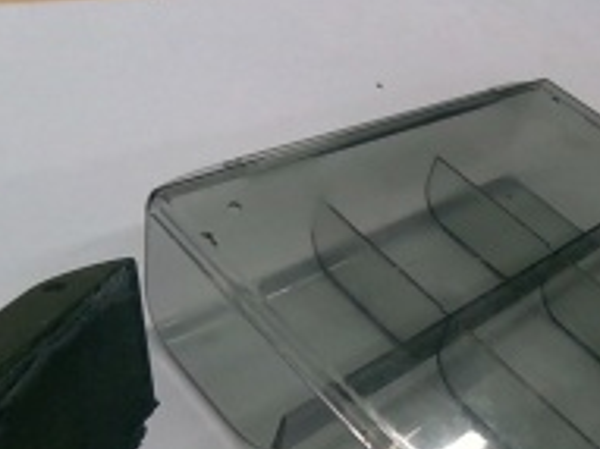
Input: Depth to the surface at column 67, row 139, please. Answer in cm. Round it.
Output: 27 centimeters.
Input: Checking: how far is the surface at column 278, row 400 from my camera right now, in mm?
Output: 158 millimeters.
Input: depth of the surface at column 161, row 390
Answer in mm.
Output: 190 millimeters.
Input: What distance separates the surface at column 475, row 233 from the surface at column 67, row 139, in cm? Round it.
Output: 16 centimeters.
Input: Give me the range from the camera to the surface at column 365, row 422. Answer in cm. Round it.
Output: 14 centimeters.
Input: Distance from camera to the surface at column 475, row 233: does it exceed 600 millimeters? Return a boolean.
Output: False
